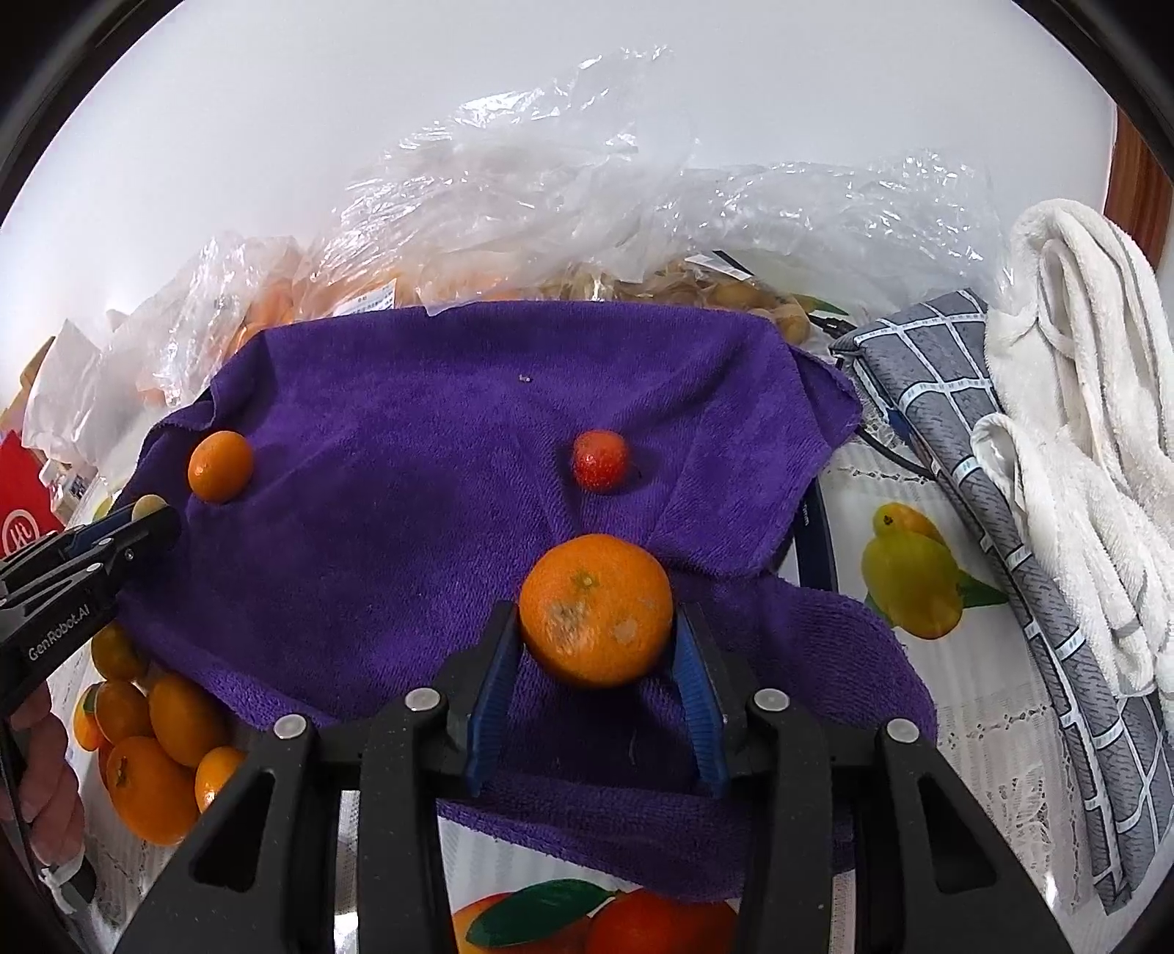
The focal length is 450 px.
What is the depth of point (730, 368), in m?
0.191
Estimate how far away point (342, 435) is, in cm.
19.9
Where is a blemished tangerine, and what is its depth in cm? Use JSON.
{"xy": [596, 607], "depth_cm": 10.2}
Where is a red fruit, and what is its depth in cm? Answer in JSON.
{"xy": [600, 459], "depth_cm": 15.6}
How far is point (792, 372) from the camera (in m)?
0.166
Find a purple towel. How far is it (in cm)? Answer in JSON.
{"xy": [412, 412], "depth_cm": 20.9}
